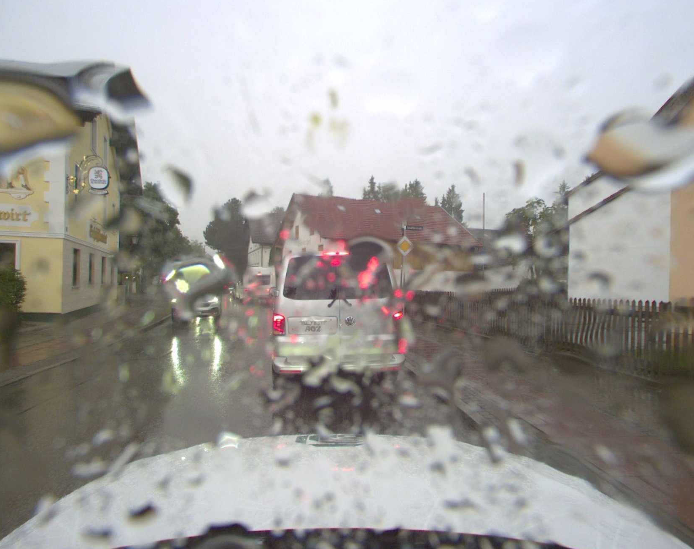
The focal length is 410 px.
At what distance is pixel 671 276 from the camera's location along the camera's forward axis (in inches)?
327

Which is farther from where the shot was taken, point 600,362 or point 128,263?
point 128,263

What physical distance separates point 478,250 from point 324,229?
1225 cm

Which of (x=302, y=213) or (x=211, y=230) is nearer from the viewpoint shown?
(x=302, y=213)

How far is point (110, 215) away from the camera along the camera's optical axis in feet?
68.0

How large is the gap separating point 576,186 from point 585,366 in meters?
21.5

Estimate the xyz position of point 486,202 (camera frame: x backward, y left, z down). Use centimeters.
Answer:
(-2493, -817, -422)

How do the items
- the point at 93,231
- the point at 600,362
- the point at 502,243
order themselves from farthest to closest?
the point at 502,243, the point at 93,231, the point at 600,362

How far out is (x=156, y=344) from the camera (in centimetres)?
984

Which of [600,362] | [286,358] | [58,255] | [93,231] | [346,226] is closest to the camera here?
[286,358]

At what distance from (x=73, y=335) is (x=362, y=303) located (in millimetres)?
9986

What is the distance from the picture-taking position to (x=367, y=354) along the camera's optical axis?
5.39 m

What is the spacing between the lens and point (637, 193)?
19.0 m

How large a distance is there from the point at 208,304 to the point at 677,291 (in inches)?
564

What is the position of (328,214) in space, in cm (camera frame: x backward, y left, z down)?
(-3524, 176, -508)

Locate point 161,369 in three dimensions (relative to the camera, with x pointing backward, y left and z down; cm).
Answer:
(-709, 334, 168)

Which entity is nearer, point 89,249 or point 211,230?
point 89,249

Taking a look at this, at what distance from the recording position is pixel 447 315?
1209 centimetres

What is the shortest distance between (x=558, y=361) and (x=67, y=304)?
46.7 ft

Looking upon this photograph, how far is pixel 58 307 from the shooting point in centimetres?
1259

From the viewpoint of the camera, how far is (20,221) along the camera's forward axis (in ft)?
40.0

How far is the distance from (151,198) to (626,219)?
96.0 feet

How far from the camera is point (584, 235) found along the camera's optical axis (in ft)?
68.2
